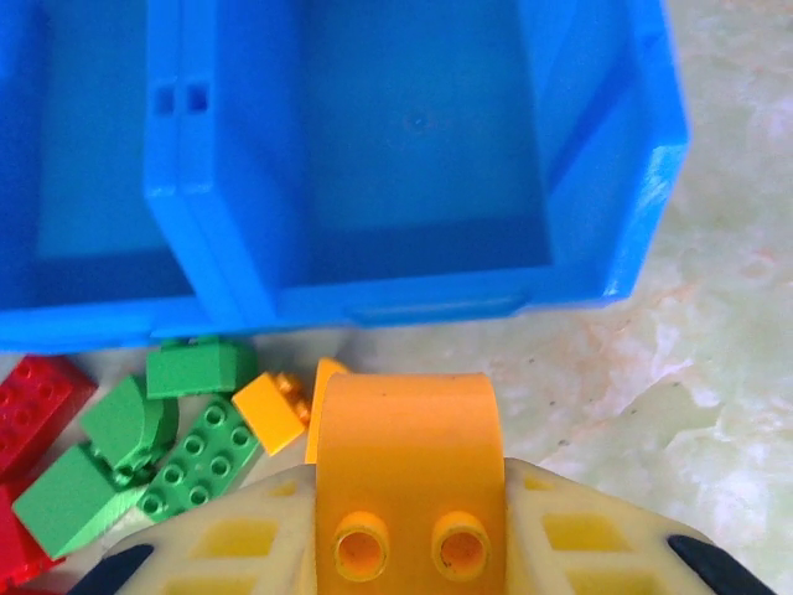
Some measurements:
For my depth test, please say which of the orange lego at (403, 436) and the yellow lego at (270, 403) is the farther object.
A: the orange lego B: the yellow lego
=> B
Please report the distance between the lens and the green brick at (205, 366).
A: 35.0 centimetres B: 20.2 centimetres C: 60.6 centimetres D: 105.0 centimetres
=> B
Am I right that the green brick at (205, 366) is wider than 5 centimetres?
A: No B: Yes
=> A
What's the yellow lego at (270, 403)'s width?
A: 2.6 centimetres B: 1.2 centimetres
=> A
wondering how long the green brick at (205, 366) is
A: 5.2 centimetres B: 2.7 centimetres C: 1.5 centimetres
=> A
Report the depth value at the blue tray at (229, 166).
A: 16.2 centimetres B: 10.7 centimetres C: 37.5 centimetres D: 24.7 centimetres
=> A
